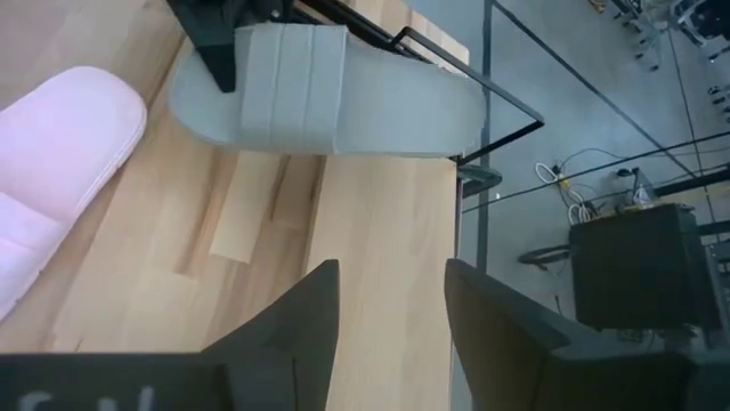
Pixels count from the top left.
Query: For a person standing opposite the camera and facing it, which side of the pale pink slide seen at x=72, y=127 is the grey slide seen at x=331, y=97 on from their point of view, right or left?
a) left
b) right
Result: a) left
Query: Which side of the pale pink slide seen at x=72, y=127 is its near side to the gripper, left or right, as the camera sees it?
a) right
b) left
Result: a) right
